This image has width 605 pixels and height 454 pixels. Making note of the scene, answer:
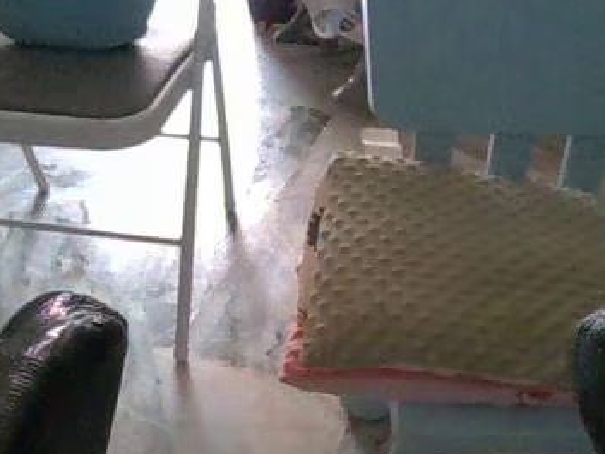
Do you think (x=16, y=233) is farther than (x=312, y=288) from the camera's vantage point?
Yes

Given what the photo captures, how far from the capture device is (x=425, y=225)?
716 mm

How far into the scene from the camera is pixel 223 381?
1066mm

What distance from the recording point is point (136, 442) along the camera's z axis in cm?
97.0

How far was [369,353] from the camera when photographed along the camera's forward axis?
63.2 centimetres

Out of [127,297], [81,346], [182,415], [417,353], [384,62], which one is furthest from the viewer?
[127,297]

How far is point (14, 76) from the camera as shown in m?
0.964

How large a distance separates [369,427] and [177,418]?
0.282 metres

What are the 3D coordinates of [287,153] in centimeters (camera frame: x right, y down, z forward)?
(-3.4, -16.3, 160.7)

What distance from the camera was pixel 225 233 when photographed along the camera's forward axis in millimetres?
1366

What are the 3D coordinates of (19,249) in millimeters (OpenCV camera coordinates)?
(-527, 43, 1309)

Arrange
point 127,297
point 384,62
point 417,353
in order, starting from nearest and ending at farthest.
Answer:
point 417,353 < point 384,62 < point 127,297

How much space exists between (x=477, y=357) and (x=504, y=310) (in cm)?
5.2

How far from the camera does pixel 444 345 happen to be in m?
0.627

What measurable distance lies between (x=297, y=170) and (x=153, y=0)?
1.916ft

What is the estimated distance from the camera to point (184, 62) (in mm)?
1033

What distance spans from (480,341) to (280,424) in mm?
463

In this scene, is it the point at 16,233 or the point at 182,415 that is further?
the point at 16,233

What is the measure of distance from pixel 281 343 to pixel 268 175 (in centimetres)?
49.9

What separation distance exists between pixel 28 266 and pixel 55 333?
1.276m

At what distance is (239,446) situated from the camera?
3.192 ft

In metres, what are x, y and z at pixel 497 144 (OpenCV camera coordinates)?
(0.221, -0.091, 0.805)

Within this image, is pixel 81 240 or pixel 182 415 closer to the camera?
pixel 182 415
